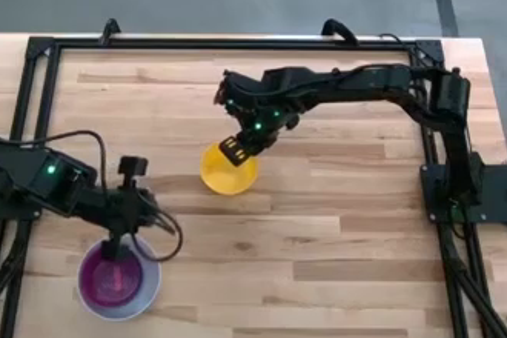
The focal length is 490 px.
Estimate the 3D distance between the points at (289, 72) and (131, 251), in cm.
40.0
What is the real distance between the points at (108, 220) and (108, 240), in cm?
14.8
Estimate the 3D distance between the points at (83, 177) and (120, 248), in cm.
15.6
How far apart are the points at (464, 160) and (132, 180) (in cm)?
57.5
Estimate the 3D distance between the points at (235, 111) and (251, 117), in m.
0.032
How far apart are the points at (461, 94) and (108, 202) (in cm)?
53.5
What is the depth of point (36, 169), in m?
0.691
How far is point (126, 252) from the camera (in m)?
0.809
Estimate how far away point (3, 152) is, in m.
0.687
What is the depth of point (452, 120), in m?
0.712
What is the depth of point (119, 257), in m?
0.803
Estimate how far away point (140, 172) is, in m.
0.836
